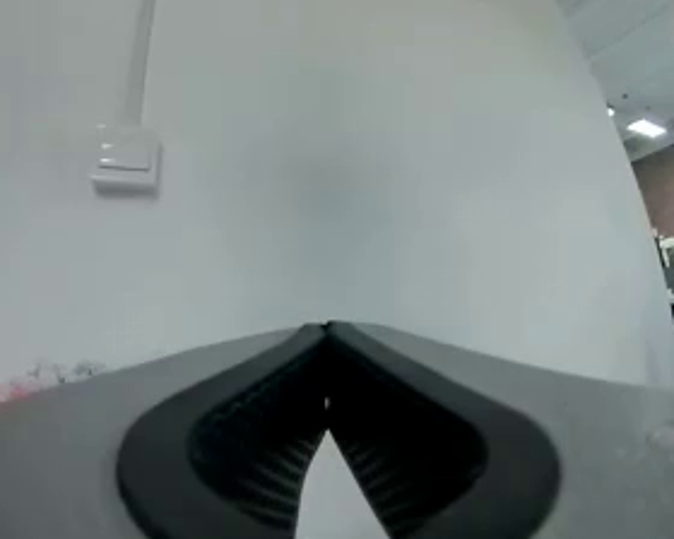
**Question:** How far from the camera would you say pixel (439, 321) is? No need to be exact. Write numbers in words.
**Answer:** Seventy-one centimetres

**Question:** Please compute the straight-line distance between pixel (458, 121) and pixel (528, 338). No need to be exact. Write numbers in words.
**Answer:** Fifty-six centimetres

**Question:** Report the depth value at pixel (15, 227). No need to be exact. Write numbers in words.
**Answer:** Forty centimetres

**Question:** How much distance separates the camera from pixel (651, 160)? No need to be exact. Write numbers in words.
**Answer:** Five hundred twenty-five centimetres

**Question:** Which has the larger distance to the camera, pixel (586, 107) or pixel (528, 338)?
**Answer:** Pixel (586, 107)

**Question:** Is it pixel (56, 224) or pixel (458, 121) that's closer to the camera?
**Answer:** Pixel (56, 224)

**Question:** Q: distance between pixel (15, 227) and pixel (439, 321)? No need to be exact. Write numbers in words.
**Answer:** Seventy centimetres

